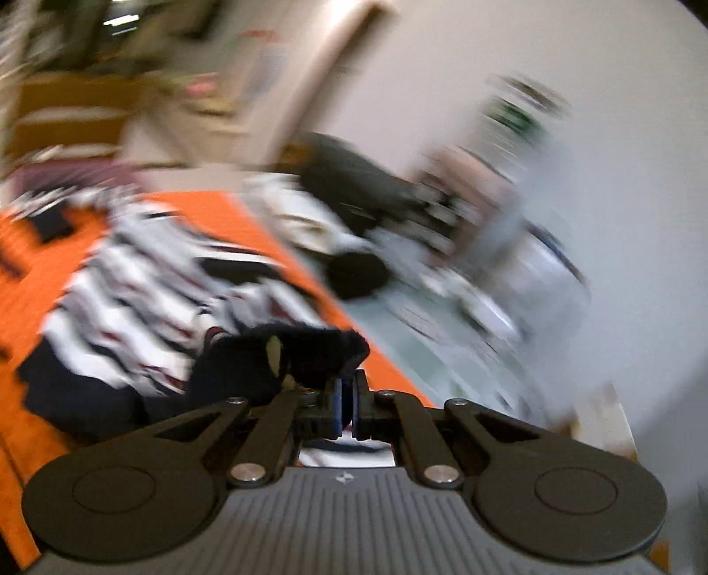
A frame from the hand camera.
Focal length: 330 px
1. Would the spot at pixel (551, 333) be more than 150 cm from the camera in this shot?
No
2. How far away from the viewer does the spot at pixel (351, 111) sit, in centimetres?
125.6
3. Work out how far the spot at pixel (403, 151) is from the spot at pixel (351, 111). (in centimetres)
31.3
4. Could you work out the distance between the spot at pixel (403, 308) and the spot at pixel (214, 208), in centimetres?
44.0
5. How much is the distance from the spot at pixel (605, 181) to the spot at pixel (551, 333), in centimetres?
57.9
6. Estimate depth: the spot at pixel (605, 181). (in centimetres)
79.3
